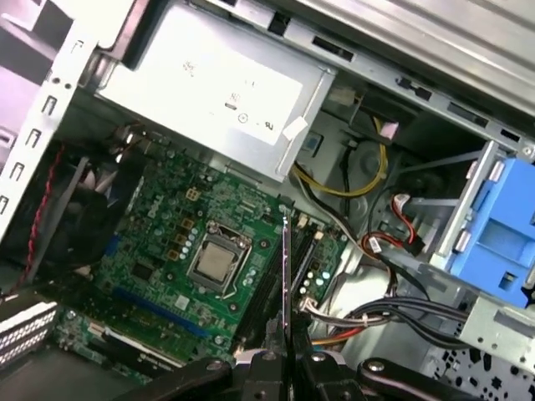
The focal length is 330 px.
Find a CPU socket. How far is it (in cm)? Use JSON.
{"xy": [221, 255], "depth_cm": 34.7}
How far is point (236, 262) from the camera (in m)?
0.348
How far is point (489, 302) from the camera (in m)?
0.206
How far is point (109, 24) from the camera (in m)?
0.197
